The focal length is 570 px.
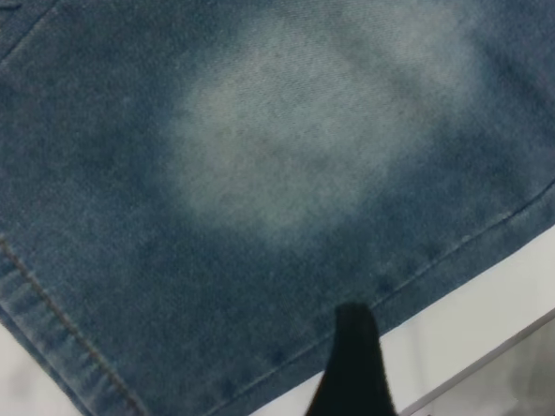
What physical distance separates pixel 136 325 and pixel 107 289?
0.021m

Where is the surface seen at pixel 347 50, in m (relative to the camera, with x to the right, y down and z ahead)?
(0.032, -0.071, 0.260)

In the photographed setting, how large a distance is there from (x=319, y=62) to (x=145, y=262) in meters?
0.120

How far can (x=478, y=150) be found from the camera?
0.270 metres

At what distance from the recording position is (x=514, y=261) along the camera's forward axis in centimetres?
28.2

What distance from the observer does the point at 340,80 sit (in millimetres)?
262

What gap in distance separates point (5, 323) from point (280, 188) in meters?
0.136

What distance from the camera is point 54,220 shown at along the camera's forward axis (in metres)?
0.255

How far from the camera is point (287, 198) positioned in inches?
10.42

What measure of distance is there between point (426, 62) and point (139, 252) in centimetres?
15.6

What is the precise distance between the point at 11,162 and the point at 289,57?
129mm

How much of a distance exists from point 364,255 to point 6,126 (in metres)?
0.168

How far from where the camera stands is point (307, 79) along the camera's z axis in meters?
0.260

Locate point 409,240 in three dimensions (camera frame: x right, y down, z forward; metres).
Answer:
(0.062, 0.015, 0.270)

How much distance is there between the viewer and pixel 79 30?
0.822 feet

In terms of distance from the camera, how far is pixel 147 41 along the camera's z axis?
25.2 centimetres

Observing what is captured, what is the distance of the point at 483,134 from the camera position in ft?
0.885

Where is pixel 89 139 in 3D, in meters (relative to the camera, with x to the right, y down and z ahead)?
(-0.082, -0.030, 0.254)
